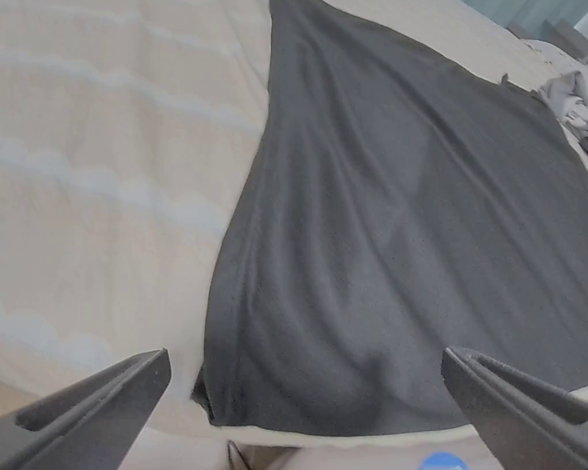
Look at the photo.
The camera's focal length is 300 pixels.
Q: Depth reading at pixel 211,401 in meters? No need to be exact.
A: 0.12 m
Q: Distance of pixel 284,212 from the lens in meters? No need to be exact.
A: 0.15 m
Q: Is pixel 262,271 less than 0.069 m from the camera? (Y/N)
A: N
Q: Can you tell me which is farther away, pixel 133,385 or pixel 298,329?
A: pixel 298,329
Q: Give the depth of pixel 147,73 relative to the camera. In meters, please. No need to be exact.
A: 0.18 m
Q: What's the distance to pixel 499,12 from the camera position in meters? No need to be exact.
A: 1.22 m
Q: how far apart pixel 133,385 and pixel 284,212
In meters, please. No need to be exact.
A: 0.10 m
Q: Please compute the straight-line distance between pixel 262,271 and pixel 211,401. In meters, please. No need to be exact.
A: 0.06 m
